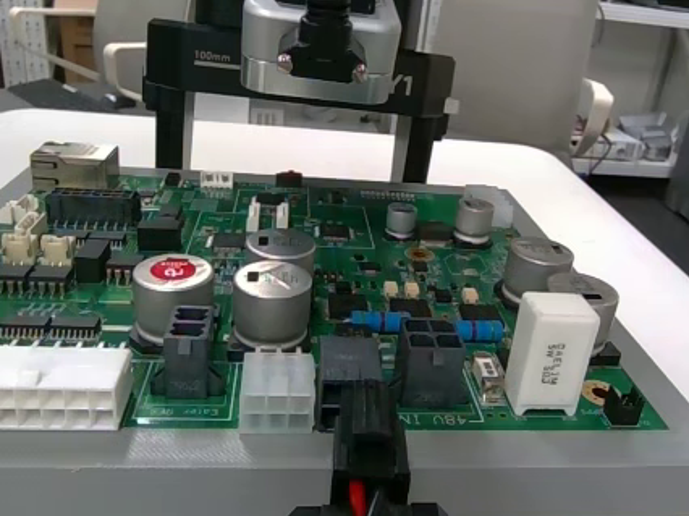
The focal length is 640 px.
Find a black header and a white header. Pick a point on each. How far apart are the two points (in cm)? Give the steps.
Black header: pixel (350, 363), depth ≈ 13.1 cm
White header: pixel (274, 390), depth ≈ 12.2 cm
Difference across the image ≈ 1.5 cm
Depth difference = 13.1 - 12.2 = 0.9 cm
Straight-line distance = √(difference across the image² + depth difference²) = √(1.5² + 0.9²) = 1.7 cm
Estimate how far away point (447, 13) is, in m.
1.812
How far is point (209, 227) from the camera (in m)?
0.209
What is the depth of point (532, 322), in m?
0.130
